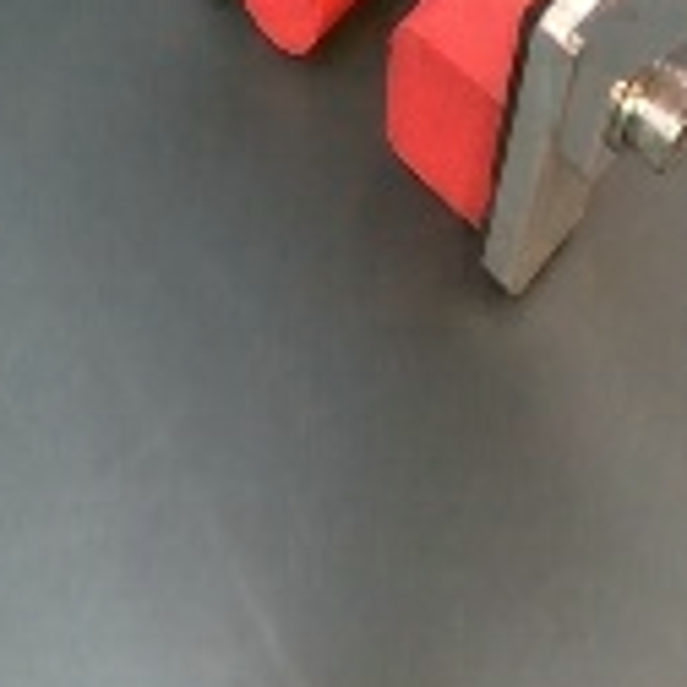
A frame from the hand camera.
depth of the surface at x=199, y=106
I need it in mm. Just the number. 151
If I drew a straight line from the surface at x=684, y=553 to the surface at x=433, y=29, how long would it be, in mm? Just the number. 70
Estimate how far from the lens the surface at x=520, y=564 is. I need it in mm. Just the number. 122
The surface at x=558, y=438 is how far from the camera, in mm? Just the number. 129
